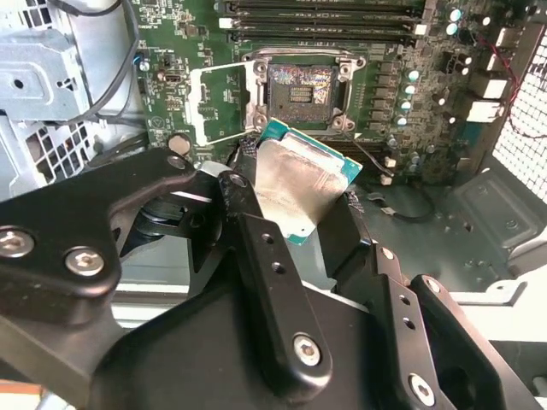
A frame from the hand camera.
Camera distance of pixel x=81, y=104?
It's 0.225 meters away.

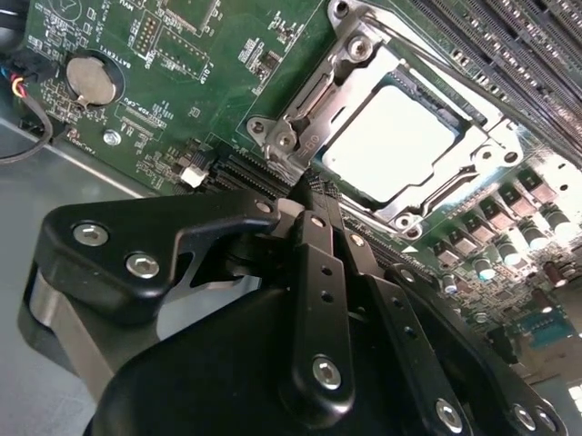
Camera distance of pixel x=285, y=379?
It's 0.062 meters away.

